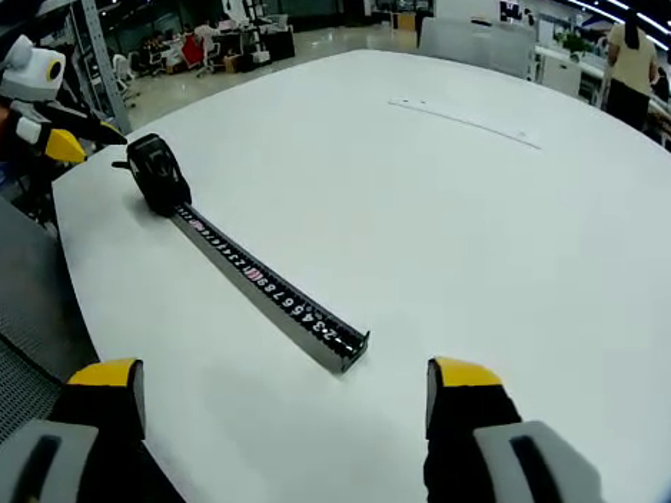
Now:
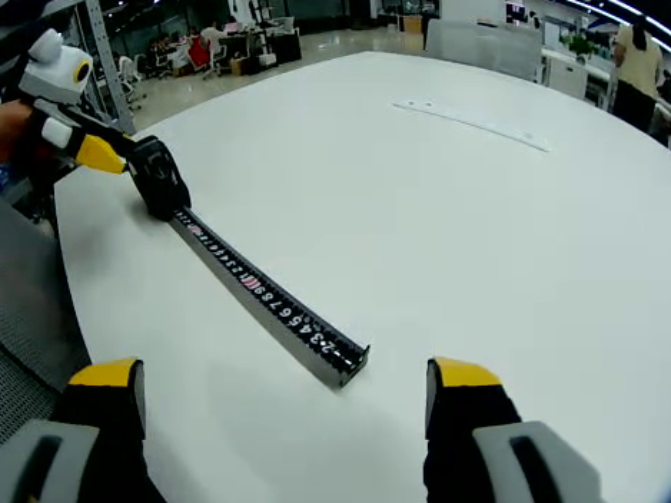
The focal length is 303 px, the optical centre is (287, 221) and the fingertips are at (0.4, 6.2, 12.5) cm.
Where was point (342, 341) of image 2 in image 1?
[343, 328]
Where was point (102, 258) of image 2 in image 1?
[104, 255]
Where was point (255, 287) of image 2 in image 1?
[258, 279]
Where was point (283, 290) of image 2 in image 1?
[286, 281]
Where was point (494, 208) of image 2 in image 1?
[488, 204]
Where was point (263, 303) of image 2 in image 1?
[266, 293]
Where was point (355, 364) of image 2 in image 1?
[356, 350]
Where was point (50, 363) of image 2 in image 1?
[57, 358]
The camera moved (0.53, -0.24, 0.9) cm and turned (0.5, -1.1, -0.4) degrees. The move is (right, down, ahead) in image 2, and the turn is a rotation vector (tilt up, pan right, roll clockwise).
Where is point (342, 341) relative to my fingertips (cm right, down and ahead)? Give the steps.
In image 1: (343, 328)
Lens distortion: small
Corrected for the turn = (343, 328) rotated by (-0.5, 1.1, 0.4) degrees = (348, 332)
Disparity in y = 332 - 341 = -9 px, too small to triangulate
Depth by eye ≈ 17.2 cm
Right of the camera ≈ 3.4 cm
Down from the camera ≈ 7.3 cm
Offset = (right, down, depth) - fingertips = (3.4, 7.3, 17.2) - (0.4, 6.2, 12.5) = (3.0, 1.1, 4.7) cm
Would closing now pinch that exact spot? no
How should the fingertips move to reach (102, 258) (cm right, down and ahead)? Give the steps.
In image 1: (104, 255)
Lens distortion: too large to triangulate
Depth by eye ≈ 28.9 cm
Right of the camera ≈ -20.5 cm
Down from the camera ≈ 4.2 cm
Offset = (right, down, depth) - fingertips = (-20.5, 4.2, 28.9) - (0.4, 6.2, 12.5) = (-20.9, -2.0, 16.4) cm
Would closing now pinch that exact spot? no
